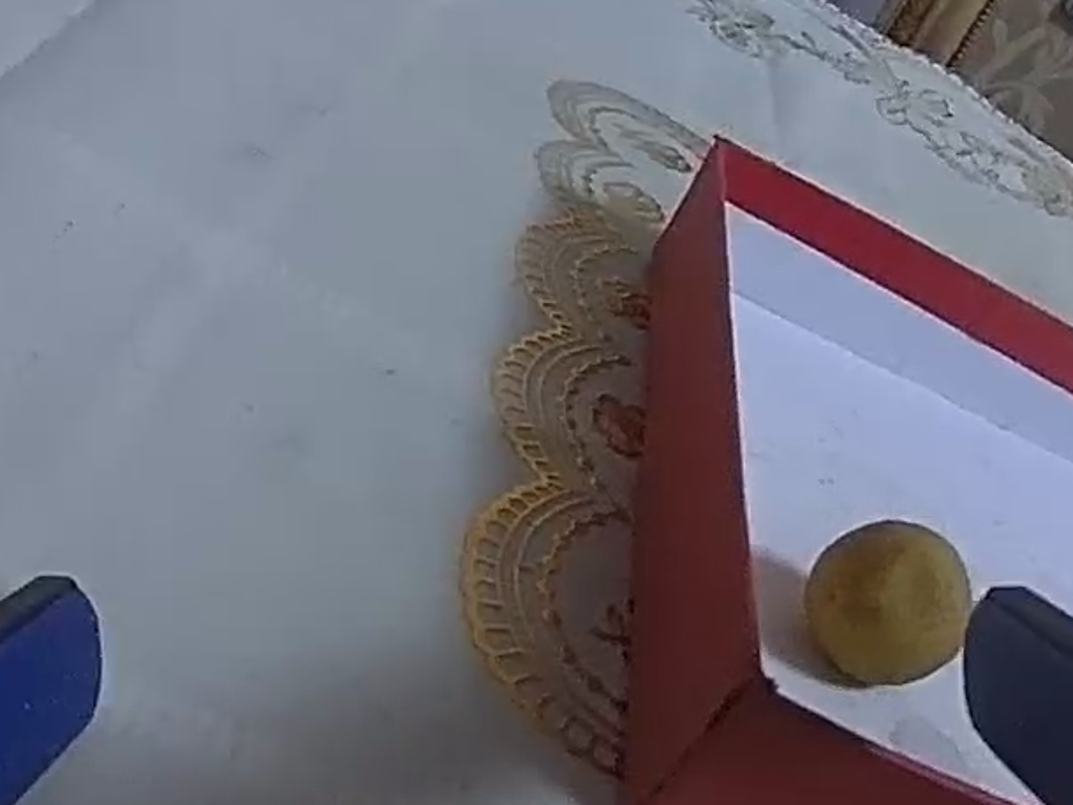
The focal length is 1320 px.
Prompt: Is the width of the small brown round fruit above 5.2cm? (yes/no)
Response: No.

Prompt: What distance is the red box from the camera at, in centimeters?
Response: The depth is 32.0cm.

